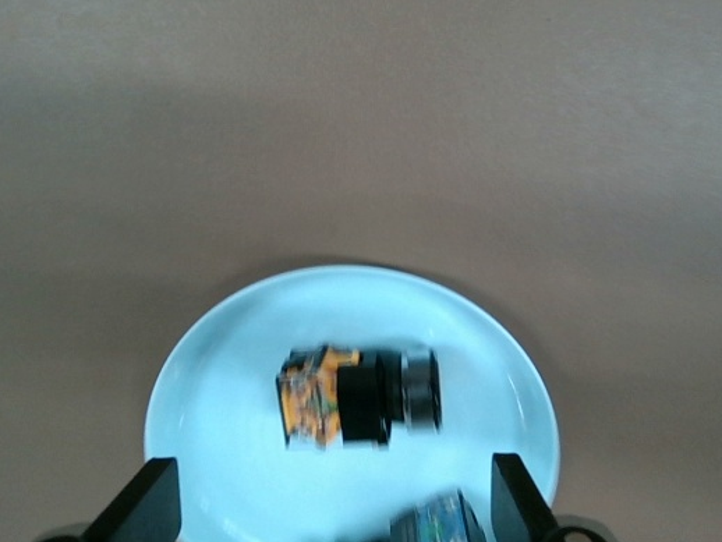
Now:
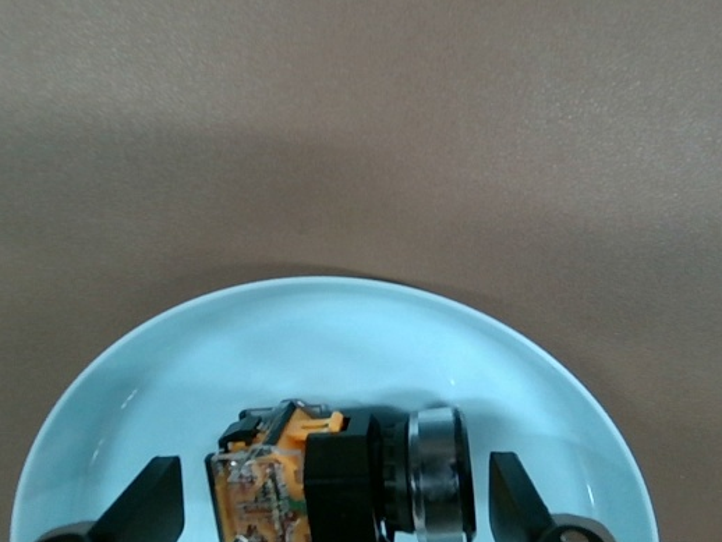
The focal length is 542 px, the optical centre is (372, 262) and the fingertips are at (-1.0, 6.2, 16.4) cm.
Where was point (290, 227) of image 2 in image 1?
[324, 230]
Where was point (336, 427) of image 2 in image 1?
[355, 361]
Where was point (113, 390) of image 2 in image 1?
[206, 339]
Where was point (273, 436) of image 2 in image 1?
[316, 366]
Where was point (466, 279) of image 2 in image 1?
[442, 264]
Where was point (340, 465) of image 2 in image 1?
[359, 383]
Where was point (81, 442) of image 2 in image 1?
[185, 373]
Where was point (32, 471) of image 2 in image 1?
[157, 392]
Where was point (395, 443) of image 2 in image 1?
[393, 371]
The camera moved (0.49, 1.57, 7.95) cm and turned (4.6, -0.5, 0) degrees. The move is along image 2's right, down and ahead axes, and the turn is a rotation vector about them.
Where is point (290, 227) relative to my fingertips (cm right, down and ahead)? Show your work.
In image 1: (324, 230)
Lens distortion: small
Corrected for the turn = (324, 230) rotated by (-4.6, 0.5, 0) degrees = (329, 274)
Disparity in y = 274 - 227 = 47 px
Pixels from centre = 274 - 262 = 12 px
Depth = (focal length * move down - pixels from centre * move ahead) / disparity = (542 * 1.57 - 12 * 7.95) / 47 = (850.94 - 95.4) / 47 = 755.54 / 47 = 16.1 cm
Right of the camera = (x - centre x) * depth / focal length = (290 - 372) * 16.1 / 542 = -2.4 cm
Down from the camera = (y - centre y) * depth / focal length = (227 - 262) * 16.1 / 542 = -1.0 cm
From the fingertips = (right, down, depth) - fingertips = (-2.4, -1.0, 16.1) - (-1.0, 6.2, 16.4) = (-1.4, -7.2, -0.3) cm
Between the fingers? no
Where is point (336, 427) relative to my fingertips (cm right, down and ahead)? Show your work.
In image 1: (355, 361)
Lens distortion: small
Corrected for the turn = (355, 361) rotated by (-4.6, 0.5, 0) degrees = (359, 407)
Disparity in x = 359 - 336 = 23 px
Pixels from centre = 359 - 372 = -13 px
Depth = (focal length * move right - pixels from centre * move ahead) / disparity = (542 * 0.49 - (-13) * 7.95) / 23 = (265.58 - (-103.35)) / 23 = 368.93 / 23 = 16.0 cm
Right of the camera = (x - centre x) * depth / focal length = (336 - 372) * 16.0 / 542 = -1.1 cm
Down from the camera = (y - centre y) * depth / focal length = (427 - 262) * 16.0 / 542 = 4.9 cm
From the fingertips = (right, down, depth) - fingertips = (-1.1, 4.9, 16.0) - (-1.0, 6.2, 16.4) = (-0.1, -1.3, -0.4) cm
Between the fingers? maybe
